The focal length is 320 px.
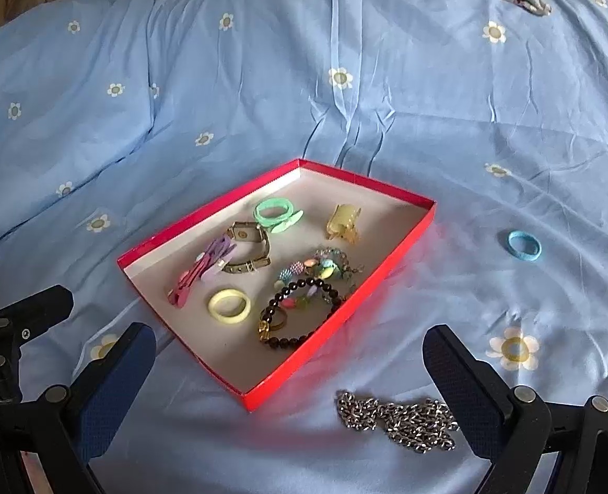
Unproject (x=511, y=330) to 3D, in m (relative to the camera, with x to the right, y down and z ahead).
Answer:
(0.168, 0.069, 0.215)

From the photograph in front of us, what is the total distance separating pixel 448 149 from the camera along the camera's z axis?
0.47m

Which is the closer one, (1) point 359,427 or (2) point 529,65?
(1) point 359,427

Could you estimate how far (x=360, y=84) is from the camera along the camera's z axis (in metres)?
0.53

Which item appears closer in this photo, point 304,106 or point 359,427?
point 359,427

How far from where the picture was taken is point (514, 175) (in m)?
0.39

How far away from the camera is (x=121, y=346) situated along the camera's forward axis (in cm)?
8.3

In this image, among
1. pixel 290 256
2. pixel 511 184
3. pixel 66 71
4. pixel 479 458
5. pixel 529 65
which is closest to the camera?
pixel 479 458

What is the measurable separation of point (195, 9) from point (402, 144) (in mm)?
632

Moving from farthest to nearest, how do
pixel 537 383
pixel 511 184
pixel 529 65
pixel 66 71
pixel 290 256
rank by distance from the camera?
1. pixel 66 71
2. pixel 529 65
3. pixel 511 184
4. pixel 290 256
5. pixel 537 383

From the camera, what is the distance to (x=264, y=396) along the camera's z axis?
0.20 m

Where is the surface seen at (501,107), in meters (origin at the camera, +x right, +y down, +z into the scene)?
(0.346, -0.235, 0.442)

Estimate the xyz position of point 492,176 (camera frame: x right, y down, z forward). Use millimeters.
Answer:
(270, -96, 393)

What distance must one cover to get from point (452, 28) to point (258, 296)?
575 mm

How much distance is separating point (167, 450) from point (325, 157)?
19.02 inches

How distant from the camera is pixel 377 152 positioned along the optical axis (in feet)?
1.61

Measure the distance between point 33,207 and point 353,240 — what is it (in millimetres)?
674

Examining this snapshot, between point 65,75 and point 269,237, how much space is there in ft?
2.58

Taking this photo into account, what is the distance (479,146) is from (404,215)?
0.23 metres

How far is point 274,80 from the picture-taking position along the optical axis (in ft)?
1.96

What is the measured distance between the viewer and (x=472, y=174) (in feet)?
1.33

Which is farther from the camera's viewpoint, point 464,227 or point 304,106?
point 304,106

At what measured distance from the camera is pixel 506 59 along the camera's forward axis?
42.3cm
